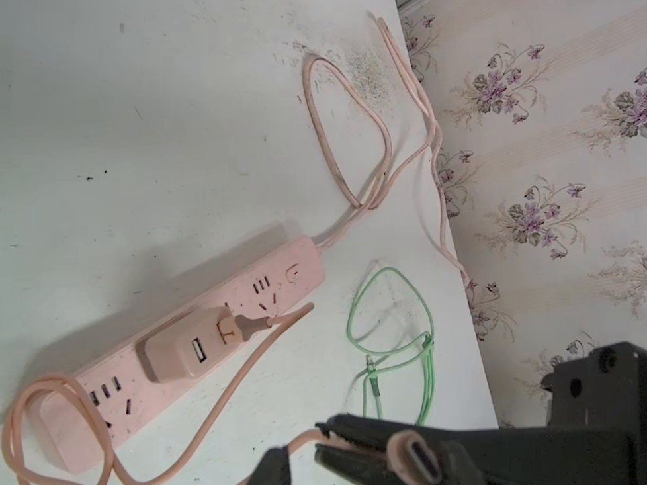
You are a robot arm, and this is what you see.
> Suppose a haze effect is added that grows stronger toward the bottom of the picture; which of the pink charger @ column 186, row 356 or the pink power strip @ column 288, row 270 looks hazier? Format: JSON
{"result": "the pink charger"}
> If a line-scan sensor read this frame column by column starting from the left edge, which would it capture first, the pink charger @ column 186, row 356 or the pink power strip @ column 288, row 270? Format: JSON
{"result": "the pink charger"}
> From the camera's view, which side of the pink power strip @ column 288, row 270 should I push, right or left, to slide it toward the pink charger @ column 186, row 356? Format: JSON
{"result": "right"}
